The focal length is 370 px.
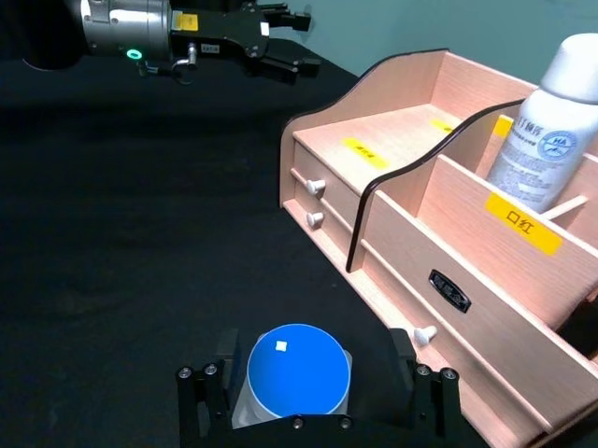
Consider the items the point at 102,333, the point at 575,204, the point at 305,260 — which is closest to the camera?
the point at 575,204

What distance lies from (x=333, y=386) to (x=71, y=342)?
18.9cm

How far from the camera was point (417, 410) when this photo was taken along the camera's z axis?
0.398 feet

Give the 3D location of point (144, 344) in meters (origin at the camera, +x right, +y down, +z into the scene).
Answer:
(-0.107, 0.085, 0.256)

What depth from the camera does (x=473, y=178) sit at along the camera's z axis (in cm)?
24.7

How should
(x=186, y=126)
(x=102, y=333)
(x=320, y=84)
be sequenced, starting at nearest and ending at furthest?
(x=102, y=333)
(x=186, y=126)
(x=320, y=84)

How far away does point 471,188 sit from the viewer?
0.250m

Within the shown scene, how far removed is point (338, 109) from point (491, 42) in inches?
10.52

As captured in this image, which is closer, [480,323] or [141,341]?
[480,323]

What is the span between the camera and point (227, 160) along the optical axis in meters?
0.441

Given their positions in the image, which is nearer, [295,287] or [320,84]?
[295,287]

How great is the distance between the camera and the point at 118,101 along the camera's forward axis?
542mm

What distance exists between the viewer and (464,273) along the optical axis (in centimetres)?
20.4

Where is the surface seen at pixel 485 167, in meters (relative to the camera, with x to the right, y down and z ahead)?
(0.156, -0.047, 0.302)

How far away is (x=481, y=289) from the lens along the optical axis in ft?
0.646

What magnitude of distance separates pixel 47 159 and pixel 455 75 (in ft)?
1.485

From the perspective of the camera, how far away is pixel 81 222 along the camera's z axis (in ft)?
1.132

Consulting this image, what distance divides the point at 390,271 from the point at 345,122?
15.5cm

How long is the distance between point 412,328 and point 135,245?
0.243 m

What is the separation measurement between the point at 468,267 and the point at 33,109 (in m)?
0.581

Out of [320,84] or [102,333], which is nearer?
[102,333]

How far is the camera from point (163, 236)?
33.7cm

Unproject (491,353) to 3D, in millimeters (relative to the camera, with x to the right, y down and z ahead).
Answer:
(109, 72, 204)
